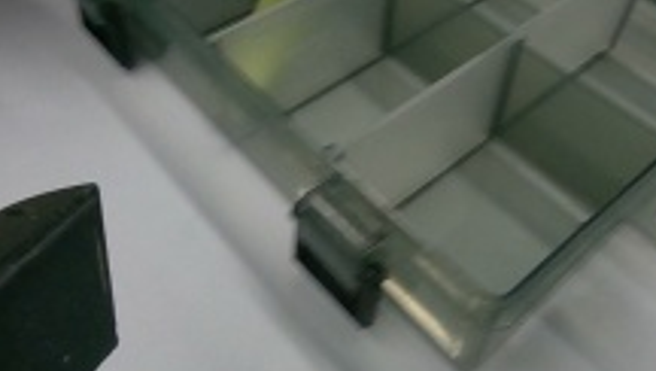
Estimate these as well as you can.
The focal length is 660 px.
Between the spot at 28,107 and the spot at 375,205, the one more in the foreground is the spot at 375,205.
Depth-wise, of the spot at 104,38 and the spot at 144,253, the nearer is the spot at 144,253.
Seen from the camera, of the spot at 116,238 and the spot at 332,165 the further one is the spot at 116,238.
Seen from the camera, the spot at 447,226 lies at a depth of 0.184 m.
